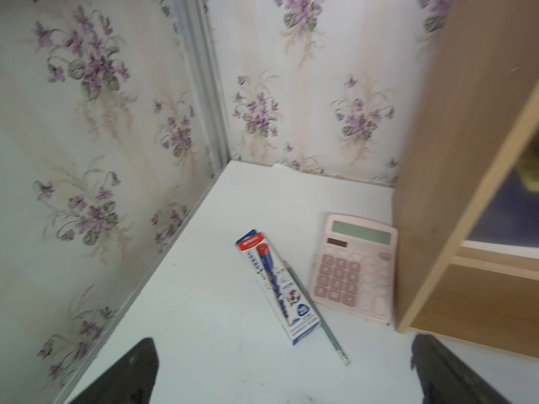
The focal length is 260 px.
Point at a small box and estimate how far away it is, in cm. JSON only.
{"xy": [296, 315], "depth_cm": 37.8}
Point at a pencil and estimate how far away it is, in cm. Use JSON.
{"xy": [335, 343], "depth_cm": 36.2}
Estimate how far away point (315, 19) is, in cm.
46.2
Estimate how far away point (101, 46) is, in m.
0.364
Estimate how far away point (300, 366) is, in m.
0.347
